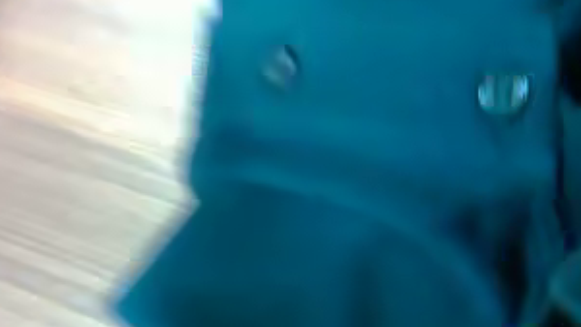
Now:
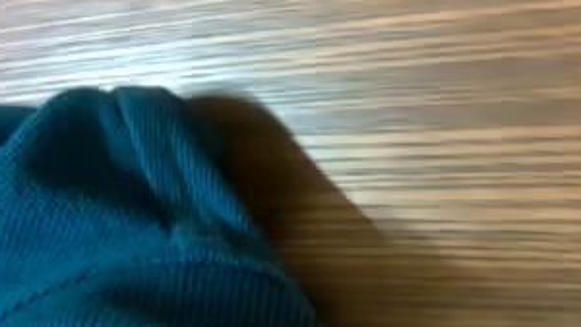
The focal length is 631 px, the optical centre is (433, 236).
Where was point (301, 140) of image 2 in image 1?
out of view
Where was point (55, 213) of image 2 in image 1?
out of view
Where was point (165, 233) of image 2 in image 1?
out of view
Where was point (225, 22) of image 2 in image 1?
out of view
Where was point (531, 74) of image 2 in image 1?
out of view
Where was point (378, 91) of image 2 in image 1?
out of view
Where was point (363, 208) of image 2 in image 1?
out of view
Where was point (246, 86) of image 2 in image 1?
out of view
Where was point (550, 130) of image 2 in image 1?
out of view
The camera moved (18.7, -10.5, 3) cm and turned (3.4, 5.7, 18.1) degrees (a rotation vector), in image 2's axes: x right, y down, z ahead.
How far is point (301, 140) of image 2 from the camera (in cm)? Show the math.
Same point in image 1: out of view, so can't triangulate
Depth ≈ 14.2 cm
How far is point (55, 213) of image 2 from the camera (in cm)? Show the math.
Same point in image 1: out of view, so can't triangulate
Depth ≈ 12.5 cm
